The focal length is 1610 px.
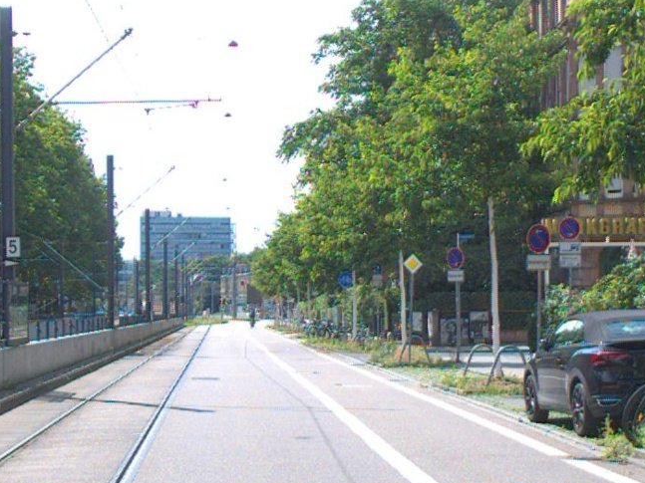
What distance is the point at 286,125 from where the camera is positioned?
242ft

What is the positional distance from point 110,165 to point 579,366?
4273 cm

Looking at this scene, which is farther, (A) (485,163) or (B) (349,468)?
(A) (485,163)

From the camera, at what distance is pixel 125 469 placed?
15.7m

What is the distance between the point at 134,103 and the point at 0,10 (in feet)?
10.3

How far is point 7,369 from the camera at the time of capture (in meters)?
29.3

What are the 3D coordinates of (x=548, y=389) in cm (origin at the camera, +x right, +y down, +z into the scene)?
(312, 196, 2231)

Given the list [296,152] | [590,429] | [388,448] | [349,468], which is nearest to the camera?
[349,468]

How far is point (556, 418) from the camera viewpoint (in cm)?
2339

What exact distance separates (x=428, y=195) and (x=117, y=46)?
6714mm

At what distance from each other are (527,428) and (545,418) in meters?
1.23

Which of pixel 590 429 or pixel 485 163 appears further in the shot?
pixel 485 163

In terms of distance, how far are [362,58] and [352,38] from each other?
2.06 m

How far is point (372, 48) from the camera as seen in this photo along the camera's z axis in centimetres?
7419

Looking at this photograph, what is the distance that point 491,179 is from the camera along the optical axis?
32114 mm

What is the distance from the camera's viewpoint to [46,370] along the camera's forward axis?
118 ft

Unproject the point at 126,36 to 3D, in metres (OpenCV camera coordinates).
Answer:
(-3.82, -3.80, 31.31)

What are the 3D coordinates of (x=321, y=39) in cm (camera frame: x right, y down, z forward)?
(-7, -916, 7695)

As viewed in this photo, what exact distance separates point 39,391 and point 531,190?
10575 millimetres

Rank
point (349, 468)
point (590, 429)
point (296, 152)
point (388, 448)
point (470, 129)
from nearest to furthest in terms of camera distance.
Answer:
point (349, 468)
point (388, 448)
point (590, 429)
point (470, 129)
point (296, 152)

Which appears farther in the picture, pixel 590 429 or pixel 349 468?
pixel 590 429

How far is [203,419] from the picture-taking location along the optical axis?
23418 millimetres

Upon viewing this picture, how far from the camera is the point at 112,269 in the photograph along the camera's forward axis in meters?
61.1
